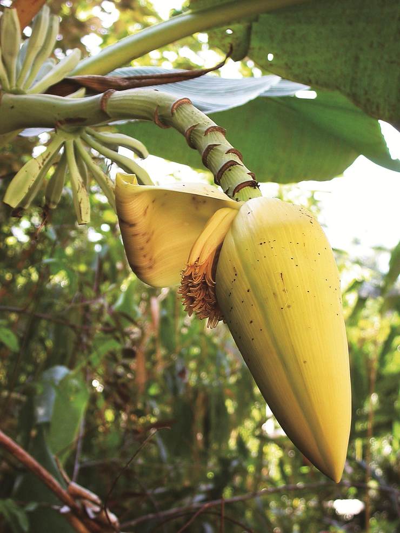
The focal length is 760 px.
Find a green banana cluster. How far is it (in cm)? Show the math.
Pixel: (73, 169)
Endpoints: (4, 195), (144, 146)
Apparent size = sqrt((144 - 4)^2 + (195 - 146)^2) = 148 px
Physical size ≈ 11.5 cm
Distance = focal length * physical size / apparent size = 760 * 11.5 / 148 = 59.1 cm
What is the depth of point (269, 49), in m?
0.72
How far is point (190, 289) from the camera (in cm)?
48.9
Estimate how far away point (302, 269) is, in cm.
44.6
